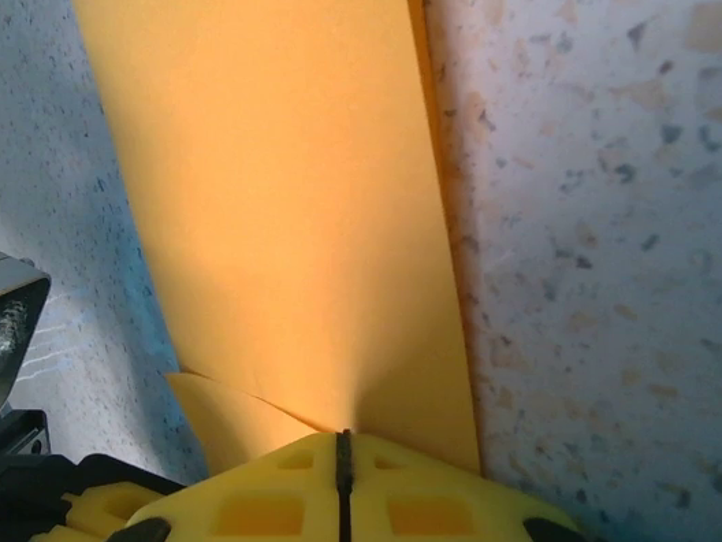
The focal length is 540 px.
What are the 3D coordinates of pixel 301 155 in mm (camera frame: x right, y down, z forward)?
(-9, -18, 84)

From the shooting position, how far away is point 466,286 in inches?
2.80

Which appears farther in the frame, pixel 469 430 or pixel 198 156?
pixel 198 156

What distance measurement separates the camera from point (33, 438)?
170mm

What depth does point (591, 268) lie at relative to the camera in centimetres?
5.8

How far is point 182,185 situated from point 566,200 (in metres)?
0.087

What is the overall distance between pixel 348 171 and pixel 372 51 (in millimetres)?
17

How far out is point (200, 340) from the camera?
0.441 feet

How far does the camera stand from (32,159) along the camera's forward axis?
221mm

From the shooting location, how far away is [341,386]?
0.094 metres

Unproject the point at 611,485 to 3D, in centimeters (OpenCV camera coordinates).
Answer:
(2.9, 2.5, 6.3)

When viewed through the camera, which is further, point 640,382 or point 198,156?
point 198,156

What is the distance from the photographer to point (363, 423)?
0.303 ft

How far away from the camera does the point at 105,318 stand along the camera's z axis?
0.654 feet

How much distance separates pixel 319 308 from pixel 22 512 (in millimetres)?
103

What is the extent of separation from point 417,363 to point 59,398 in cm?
31.6

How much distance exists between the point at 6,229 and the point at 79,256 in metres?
0.150

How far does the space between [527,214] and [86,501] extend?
13.4 cm

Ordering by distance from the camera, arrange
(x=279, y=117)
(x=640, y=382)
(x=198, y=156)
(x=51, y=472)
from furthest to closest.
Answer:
(x=51, y=472) → (x=198, y=156) → (x=279, y=117) → (x=640, y=382)

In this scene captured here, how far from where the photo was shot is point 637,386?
0.190 ft

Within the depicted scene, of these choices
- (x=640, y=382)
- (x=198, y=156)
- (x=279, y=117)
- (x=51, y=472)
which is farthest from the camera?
(x=51, y=472)

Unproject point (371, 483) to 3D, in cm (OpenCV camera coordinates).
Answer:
(0.1, 2.8, 7.2)

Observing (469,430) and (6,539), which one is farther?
(6,539)
